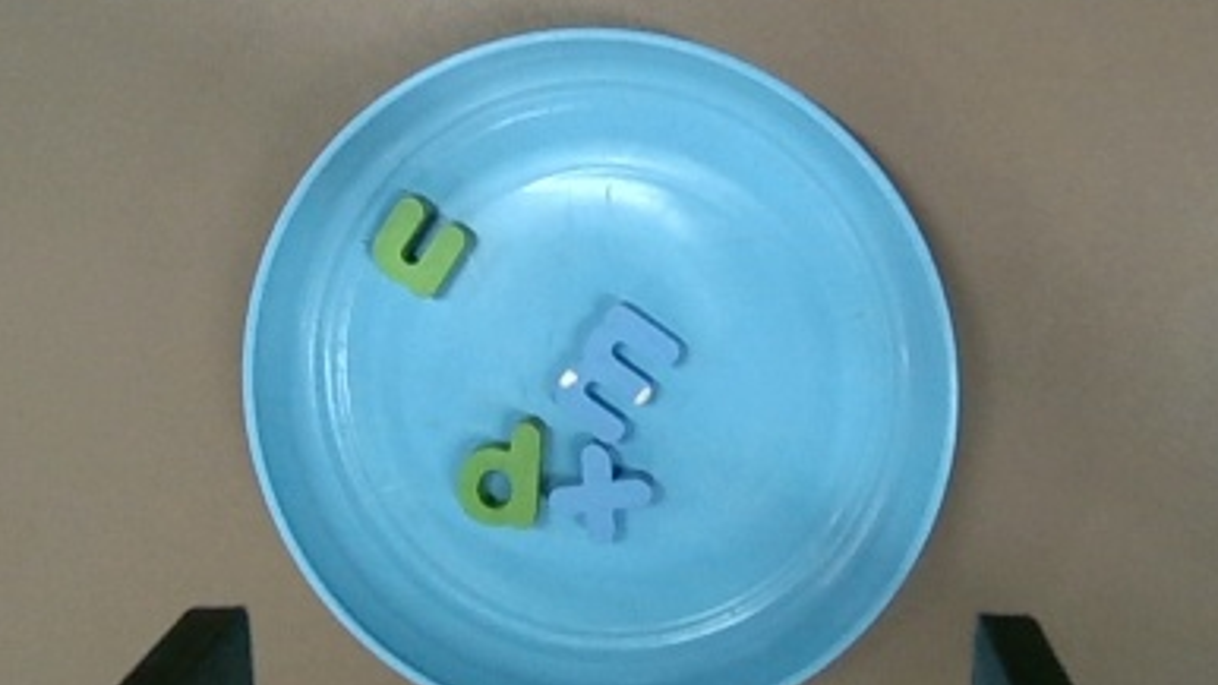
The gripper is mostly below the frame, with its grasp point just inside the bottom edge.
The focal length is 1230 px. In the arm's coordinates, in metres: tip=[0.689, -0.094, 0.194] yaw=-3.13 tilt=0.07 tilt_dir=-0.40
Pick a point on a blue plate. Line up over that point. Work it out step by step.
Blue plate: at (604, 383)
Spot straight below the gripper: (697, 392)
Error right in the picture: about -0.027 m
Error up in the picture: about 0.003 m
Picture right, in the arm's axes = (cos(yaw), sin(yaw)) = (cos(-3.13), sin(-3.13)) = (-1.000, -0.012)
Picture up, in the arm's axes = (-sin(yaw), cos(yaw)) = (0.012, -1.000)
Move = error right * picture right + error up * picture up = -0.027 * (-1.000, -0.012) + 0.003 * (0.012, -1.000) = (0.027, -0.003) m
Goal = tip + move = (0.689, -0.094) + (0.027, -0.003) = (0.716, -0.097) m
Length of the move = sqrt(0.027^2 + (-0.003)^2) = 0.027 m
Already lined up (within 0.02 m)? 0.027 >= 0.02, so no
